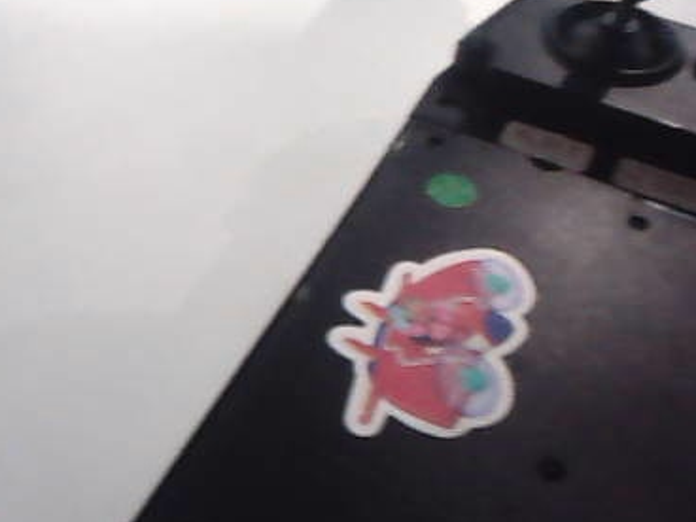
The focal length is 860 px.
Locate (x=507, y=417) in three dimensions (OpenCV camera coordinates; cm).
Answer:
(2.7, 2.7, 15.2)

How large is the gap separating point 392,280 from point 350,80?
9.8 cm

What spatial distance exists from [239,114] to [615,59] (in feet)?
0.31

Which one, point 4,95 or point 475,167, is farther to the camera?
point 4,95

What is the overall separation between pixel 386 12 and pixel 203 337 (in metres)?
0.14

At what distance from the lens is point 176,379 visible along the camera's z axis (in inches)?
6.98

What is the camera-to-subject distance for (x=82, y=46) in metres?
0.24

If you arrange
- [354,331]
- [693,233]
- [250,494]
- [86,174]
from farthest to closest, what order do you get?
[86,174], [693,233], [354,331], [250,494]

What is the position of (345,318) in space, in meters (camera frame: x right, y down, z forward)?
(-0.001, 0.011, 0.160)

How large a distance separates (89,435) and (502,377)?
8.0 cm

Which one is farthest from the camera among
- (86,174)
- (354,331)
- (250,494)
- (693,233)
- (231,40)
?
(231,40)

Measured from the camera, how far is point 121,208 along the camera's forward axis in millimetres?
203

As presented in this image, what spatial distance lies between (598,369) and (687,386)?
0.02m

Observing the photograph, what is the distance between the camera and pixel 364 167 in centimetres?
22.6

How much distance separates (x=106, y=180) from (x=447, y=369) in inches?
3.97

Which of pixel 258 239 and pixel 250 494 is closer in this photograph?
pixel 250 494

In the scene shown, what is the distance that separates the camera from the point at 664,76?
20.2cm

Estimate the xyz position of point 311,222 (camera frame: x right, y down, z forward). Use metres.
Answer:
(-0.009, -0.010, 0.211)

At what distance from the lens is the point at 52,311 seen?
0.596ft

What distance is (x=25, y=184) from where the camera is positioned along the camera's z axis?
20.2cm

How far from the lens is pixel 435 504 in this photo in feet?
0.46

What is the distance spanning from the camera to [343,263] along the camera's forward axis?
168 mm

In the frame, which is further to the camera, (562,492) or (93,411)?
(93,411)
